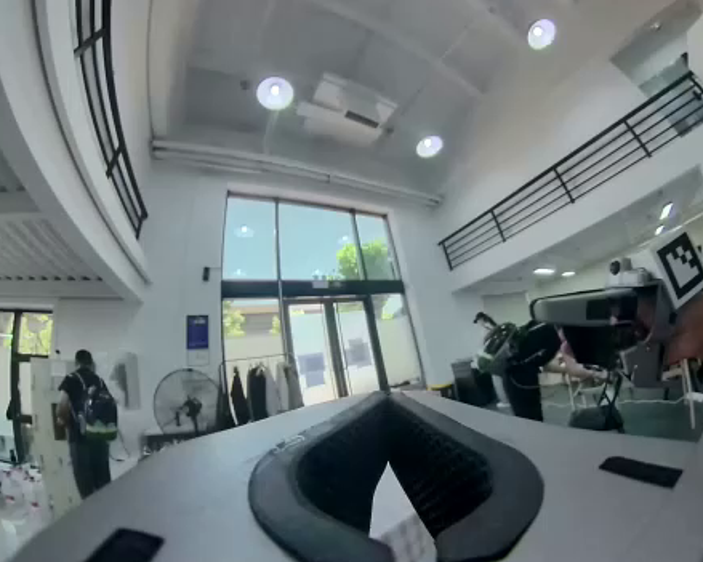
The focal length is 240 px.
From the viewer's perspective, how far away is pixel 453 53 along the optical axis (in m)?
3.42

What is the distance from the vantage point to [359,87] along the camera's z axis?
335.5 cm

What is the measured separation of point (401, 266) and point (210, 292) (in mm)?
3744

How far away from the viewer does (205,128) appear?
407.4 centimetres

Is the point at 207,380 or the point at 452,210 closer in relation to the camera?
the point at 207,380

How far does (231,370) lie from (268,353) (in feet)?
2.13

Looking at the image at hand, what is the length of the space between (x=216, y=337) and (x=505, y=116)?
680.7 cm

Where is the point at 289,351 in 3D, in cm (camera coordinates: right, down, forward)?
(-99.7, 111.4, 375.8)

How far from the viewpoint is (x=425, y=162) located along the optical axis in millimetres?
5867

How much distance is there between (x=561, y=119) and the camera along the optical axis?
2997 millimetres

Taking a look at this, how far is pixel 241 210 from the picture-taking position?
14.049 feet

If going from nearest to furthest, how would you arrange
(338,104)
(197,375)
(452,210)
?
1. (197,375)
2. (338,104)
3. (452,210)

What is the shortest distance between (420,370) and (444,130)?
5.55 metres

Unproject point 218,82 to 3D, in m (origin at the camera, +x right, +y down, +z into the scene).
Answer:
(-2.425, -3.426, 3.301)

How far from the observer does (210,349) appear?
10.070ft

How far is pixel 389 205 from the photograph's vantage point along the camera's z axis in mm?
5558

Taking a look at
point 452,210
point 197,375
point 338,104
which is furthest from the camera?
point 452,210

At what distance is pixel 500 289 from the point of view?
20.398 feet

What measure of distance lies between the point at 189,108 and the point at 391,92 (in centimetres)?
392.6

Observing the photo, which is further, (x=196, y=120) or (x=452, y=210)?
(x=452, y=210)

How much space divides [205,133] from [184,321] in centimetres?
363.2

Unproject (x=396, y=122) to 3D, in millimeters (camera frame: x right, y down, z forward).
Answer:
(927, -3525, 4716)

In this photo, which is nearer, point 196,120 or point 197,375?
point 197,375
